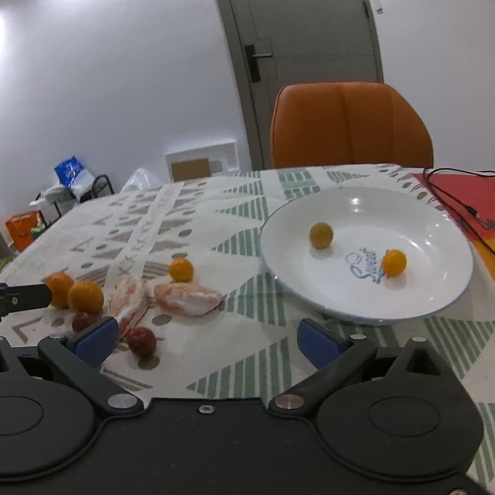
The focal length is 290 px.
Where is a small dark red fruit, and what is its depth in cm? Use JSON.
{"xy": [140, 339], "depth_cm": 21.1}
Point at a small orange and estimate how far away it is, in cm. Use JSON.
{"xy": [59, 282], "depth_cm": 28.0}
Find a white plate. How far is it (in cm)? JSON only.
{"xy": [341, 279], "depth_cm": 23.2}
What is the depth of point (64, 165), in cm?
170.3
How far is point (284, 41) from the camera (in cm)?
120.9
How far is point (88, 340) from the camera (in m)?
0.102
